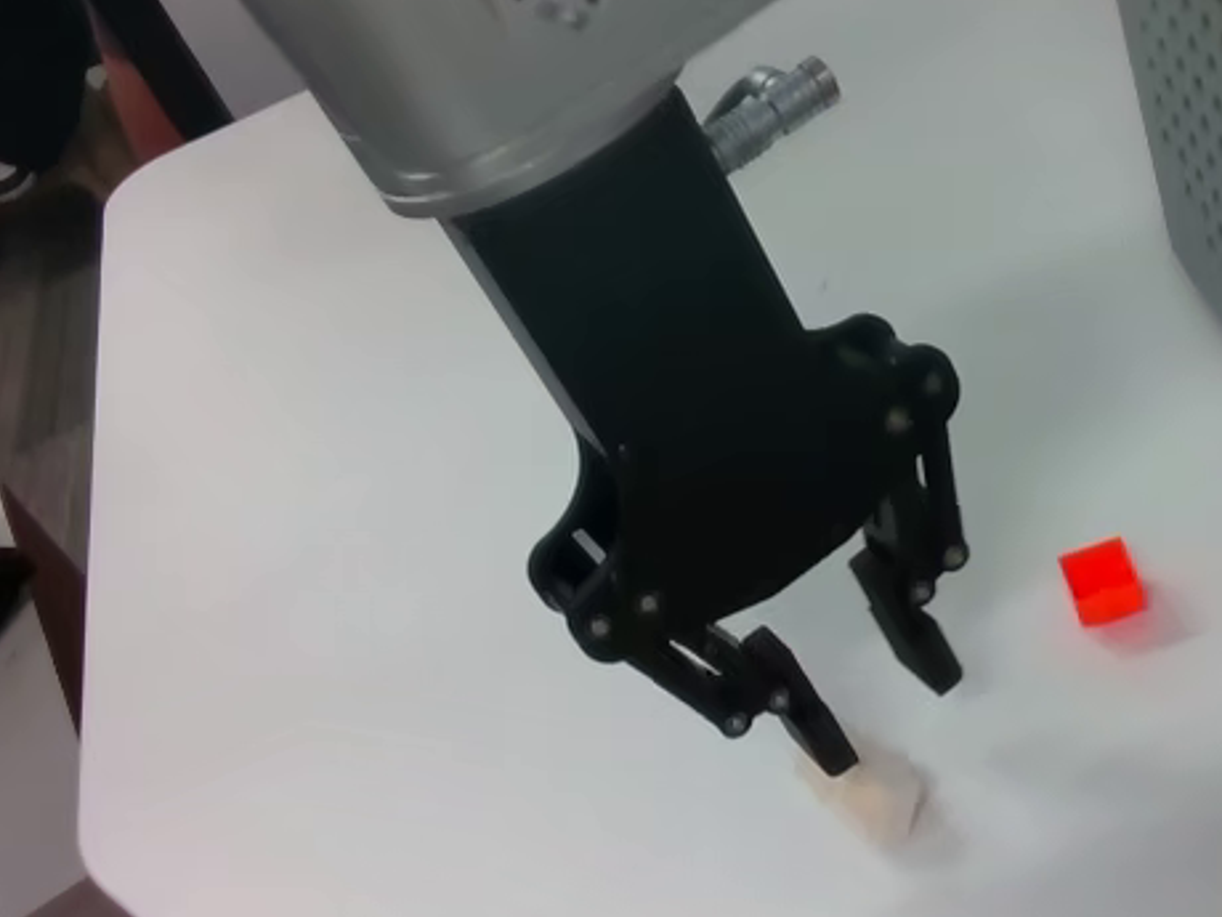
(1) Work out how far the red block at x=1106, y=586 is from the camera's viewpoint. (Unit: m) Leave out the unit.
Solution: 0.368
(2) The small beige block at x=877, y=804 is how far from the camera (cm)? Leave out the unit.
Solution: 34.6
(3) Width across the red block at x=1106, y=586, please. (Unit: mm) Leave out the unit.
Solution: 16
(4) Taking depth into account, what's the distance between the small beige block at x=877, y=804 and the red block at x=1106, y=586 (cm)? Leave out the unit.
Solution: 7.3
